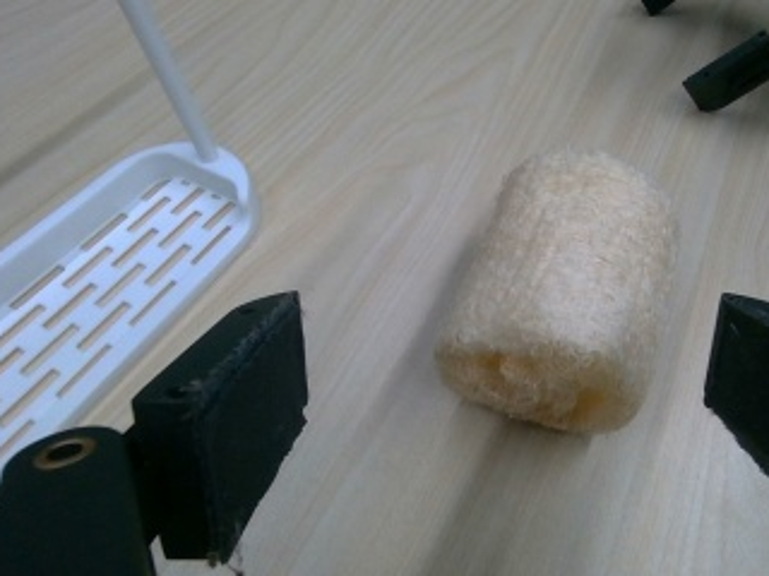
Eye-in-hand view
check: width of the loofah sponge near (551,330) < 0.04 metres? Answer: No.
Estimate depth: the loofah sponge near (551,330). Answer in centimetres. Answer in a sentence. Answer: From where the picture was taken, the loofah sponge near (551,330) is about 12.6 centimetres away.
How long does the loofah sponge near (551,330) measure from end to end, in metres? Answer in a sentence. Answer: Lengthwise, the loofah sponge near (551,330) comes in at around 0.085 metres.
